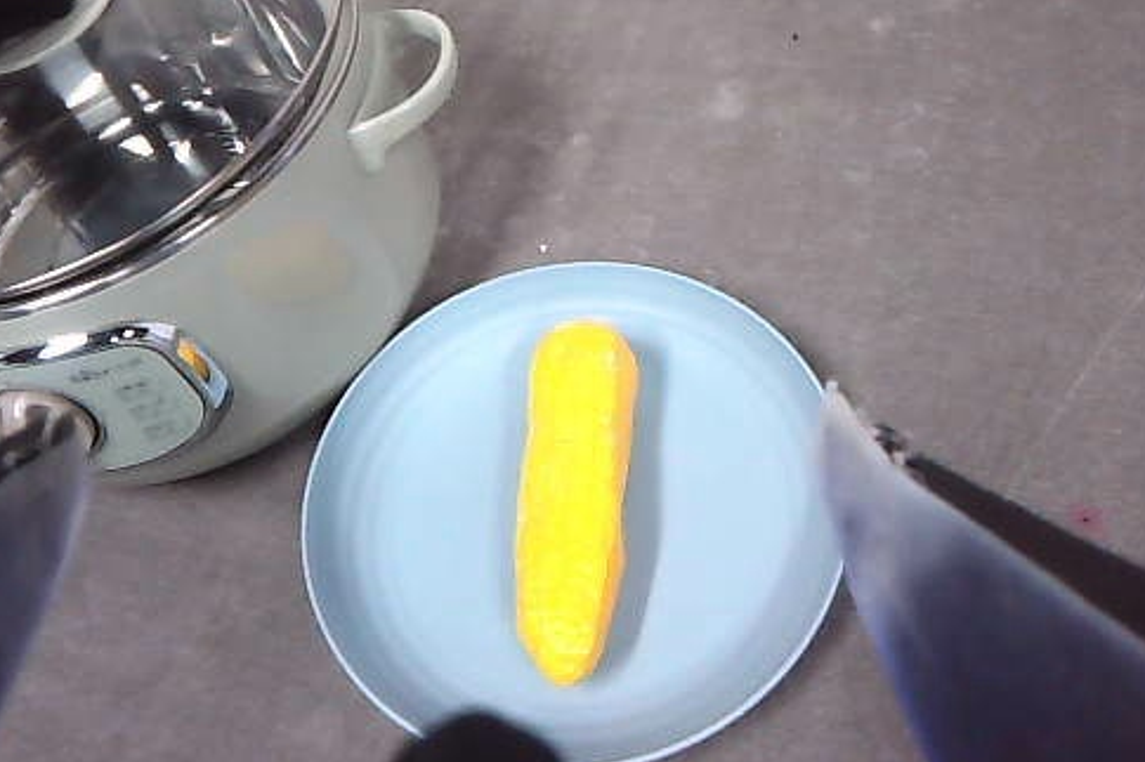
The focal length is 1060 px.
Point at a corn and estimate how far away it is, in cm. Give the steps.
Location: (570, 550)
Edges: (558, 682), (587, 322)
Span in pixels = sqrt((587 - 558)^2 + (682 - 322)^2) = 361 px
True span ≈ 12.9 cm
Depth = focal length * true span / span in pixels = 1060 * 12.9 / 361 = 37.9 cm
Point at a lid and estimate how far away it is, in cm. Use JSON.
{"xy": [72, 145], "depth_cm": 52.2}
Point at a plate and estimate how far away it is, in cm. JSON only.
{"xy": [407, 527], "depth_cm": 41.2}
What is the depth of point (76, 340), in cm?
36.8
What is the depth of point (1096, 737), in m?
0.086
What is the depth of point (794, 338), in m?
0.430
